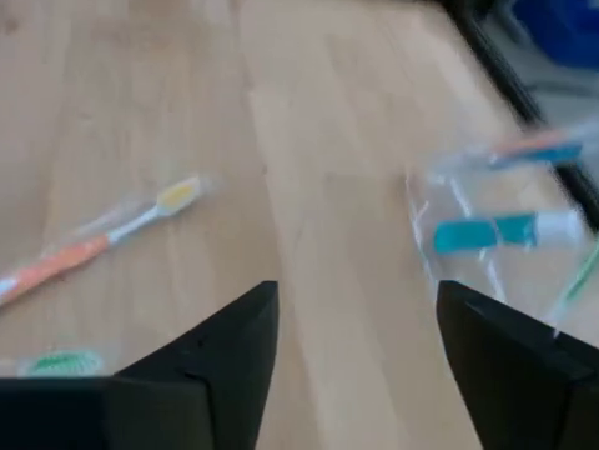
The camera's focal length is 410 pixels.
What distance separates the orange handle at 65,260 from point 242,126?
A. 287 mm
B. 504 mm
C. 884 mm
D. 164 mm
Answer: D
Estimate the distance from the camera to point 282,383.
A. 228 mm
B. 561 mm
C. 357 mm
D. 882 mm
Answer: A
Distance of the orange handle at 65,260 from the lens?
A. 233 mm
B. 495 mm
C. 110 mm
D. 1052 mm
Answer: A
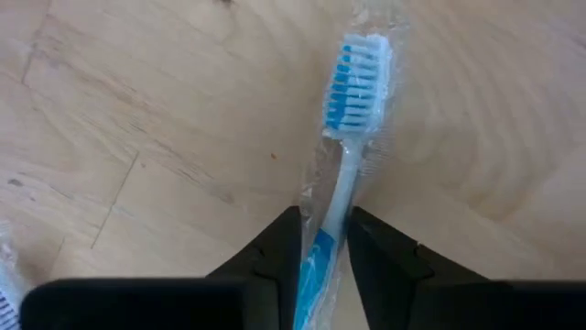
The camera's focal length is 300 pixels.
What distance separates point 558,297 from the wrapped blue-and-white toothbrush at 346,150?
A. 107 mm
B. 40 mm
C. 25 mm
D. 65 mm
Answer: D
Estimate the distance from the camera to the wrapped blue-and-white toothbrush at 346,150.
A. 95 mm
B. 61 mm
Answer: A
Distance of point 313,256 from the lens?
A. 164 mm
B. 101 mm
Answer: B
